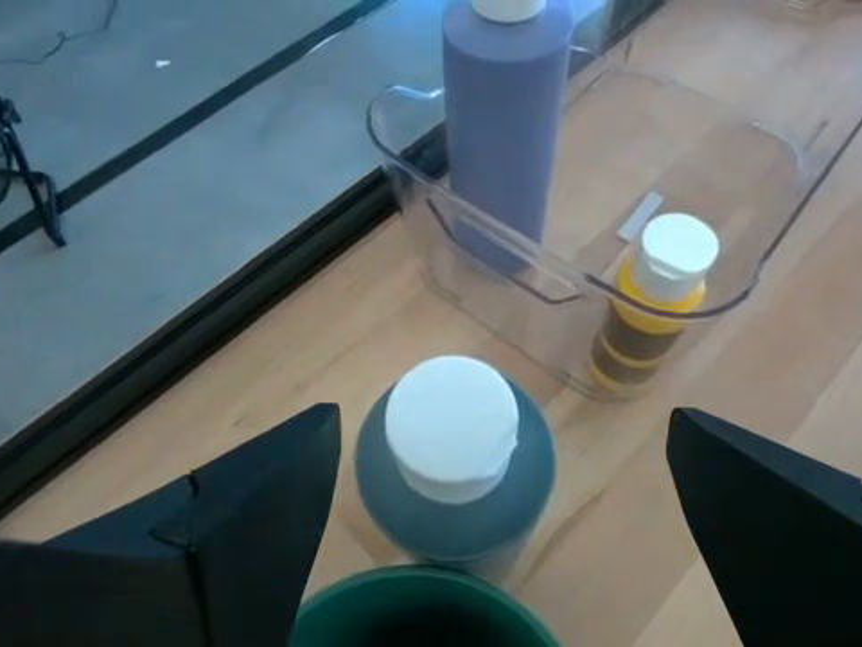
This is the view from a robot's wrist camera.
If the yellow bottle at (661, 279) were turned to face toward the white cap at (453, 410), which way would it face in the image, left or right?
Left.
If crop_x is updated from the yellow bottle at (661, 279)'s center x to the lilac bottle at (505, 35)'s center x, does the crop move toward the left or right?
Left.
Assuming identical actual sizes, which would cover fewer pixels: the lilac bottle at (505, 35) or the white cap at (453, 410)?
The lilac bottle.
